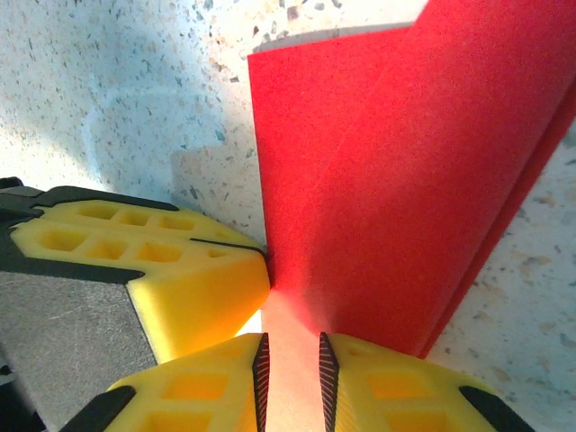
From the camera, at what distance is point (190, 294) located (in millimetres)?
84

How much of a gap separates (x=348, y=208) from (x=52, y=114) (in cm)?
18.3

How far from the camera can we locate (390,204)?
75 millimetres

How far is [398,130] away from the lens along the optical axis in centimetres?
7.0

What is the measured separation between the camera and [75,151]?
0.182 metres

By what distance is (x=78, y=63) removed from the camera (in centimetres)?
15.0

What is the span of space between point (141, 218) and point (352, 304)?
70 millimetres

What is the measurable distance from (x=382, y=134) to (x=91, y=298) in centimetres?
7.0

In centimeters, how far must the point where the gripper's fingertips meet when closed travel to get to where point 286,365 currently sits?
2.9

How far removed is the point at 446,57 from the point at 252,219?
6.7 centimetres

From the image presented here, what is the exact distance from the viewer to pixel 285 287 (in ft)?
0.344

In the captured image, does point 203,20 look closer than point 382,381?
No

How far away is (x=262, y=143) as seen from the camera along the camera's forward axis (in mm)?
95

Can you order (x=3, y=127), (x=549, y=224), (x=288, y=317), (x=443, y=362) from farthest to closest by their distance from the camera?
(x=3, y=127)
(x=288, y=317)
(x=443, y=362)
(x=549, y=224)

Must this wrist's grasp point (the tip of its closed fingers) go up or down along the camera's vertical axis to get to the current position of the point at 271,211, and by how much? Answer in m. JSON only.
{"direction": "up", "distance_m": 0.037}

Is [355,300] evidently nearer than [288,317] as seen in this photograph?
Yes

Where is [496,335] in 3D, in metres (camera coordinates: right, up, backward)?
(0.042, -0.023, -0.071)

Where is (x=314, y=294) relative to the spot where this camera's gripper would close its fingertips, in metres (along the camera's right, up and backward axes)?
(0.006, 0.014, -0.004)

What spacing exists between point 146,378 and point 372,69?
7.4 centimetres

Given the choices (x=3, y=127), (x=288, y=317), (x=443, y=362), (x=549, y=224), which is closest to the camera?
(x=549, y=224)

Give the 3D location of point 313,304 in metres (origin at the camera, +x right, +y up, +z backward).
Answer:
(0.007, -0.024, -0.099)

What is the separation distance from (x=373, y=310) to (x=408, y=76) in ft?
0.174

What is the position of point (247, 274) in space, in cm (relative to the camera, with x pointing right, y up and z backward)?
(-1.2, -1.5, -9.9)

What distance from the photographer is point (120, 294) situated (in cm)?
7.5

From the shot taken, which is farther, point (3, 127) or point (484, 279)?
point (3, 127)

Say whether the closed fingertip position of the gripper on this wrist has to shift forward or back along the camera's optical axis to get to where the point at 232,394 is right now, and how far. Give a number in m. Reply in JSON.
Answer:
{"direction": "back", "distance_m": 0.033}

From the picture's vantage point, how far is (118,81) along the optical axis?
0.134 m
